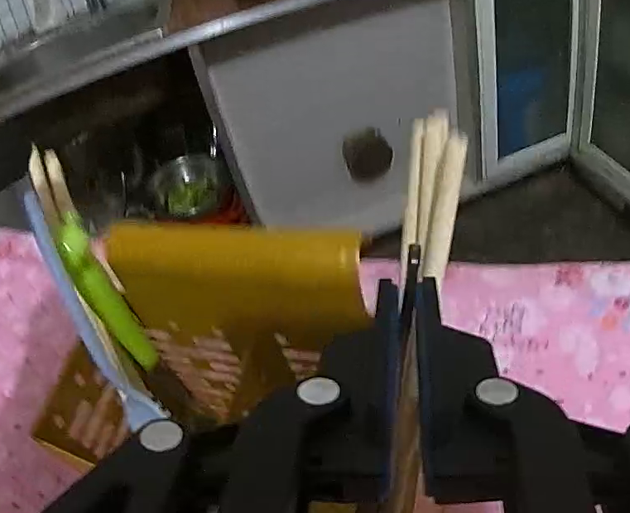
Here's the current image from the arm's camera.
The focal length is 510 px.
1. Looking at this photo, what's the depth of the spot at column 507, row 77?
1.119 m
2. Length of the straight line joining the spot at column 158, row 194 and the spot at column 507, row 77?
0.920 m
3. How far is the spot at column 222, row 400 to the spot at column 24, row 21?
1.435 m
